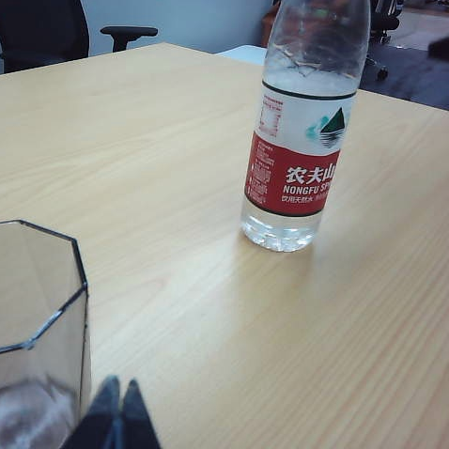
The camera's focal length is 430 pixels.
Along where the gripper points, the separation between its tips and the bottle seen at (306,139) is 0.219 m.
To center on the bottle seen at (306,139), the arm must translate right.
